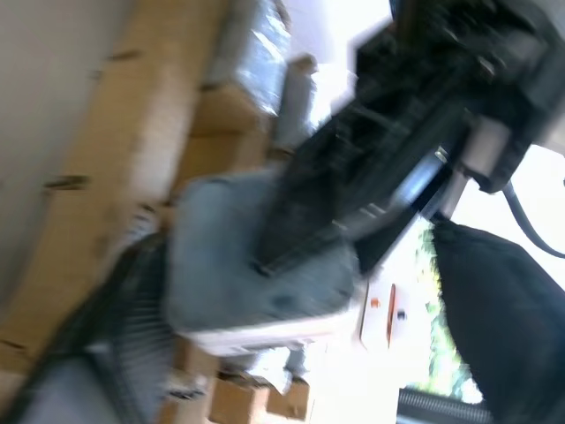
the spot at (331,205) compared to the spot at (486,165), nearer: the spot at (331,205)
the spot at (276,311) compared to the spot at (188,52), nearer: the spot at (276,311)
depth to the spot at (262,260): 7.6 cm
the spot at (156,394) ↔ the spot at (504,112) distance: 10.6 cm
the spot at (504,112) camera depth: 8.9 cm
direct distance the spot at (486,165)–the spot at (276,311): 7.3 cm
